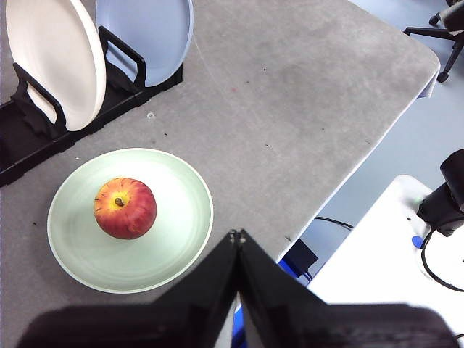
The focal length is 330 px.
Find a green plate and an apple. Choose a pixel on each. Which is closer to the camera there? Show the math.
Green plate: at (175, 218), depth ~ 44.1 cm
Apple: at (125, 207), depth ~ 37.5 cm
Depths: 37.5 < 44.1
Answer: apple
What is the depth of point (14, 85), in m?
0.53
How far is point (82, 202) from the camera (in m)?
0.43
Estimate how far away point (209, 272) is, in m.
0.09
